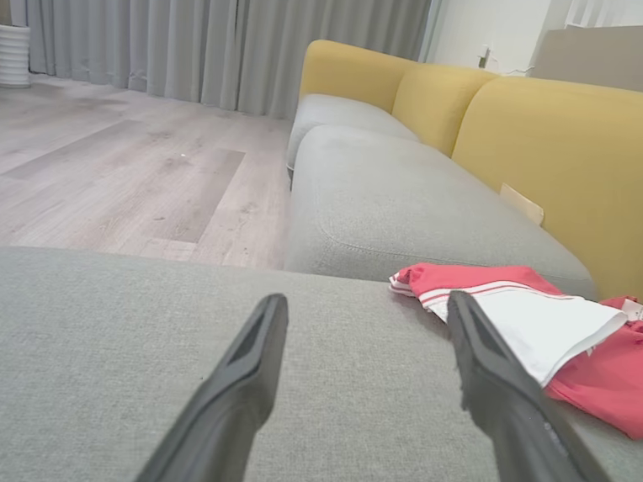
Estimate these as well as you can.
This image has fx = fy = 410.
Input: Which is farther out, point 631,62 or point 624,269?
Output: point 631,62
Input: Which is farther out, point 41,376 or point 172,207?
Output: point 172,207
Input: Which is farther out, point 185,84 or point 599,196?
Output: point 185,84
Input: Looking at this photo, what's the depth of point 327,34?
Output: approx. 134.0 in
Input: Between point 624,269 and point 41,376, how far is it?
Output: approx. 33.8 in
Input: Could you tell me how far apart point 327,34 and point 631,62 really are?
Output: approx. 104.2 in
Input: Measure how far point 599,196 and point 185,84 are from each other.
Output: approx. 133.0 in
